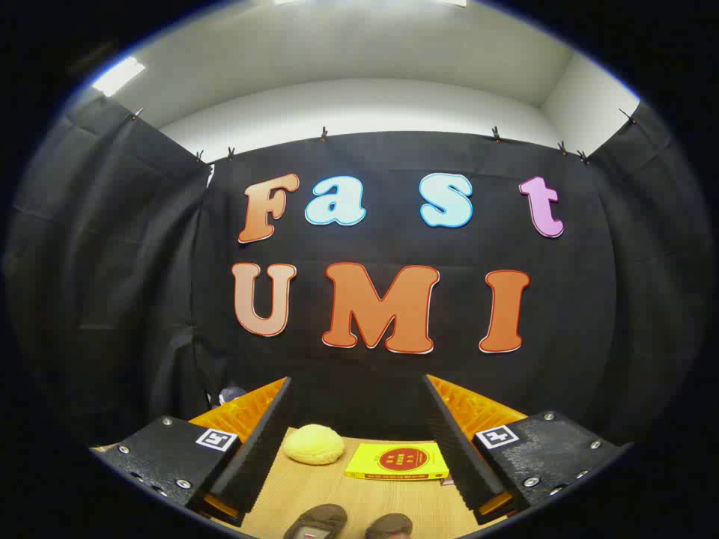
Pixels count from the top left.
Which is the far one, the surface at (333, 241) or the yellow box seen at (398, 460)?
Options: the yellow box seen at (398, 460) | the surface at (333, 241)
the surface at (333, 241)
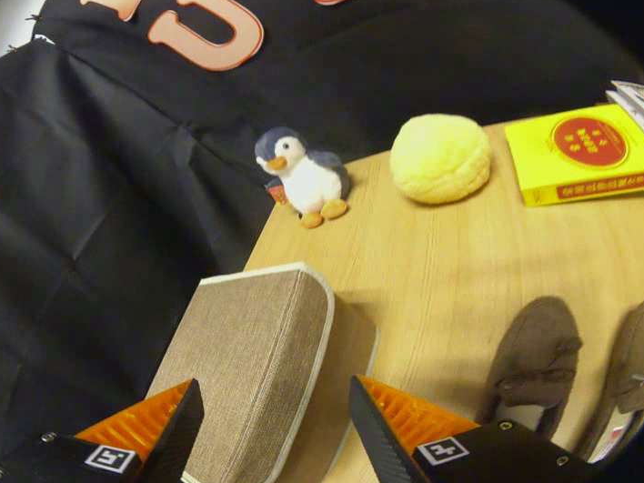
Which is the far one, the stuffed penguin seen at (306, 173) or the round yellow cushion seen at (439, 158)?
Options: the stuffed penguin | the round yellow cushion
the stuffed penguin
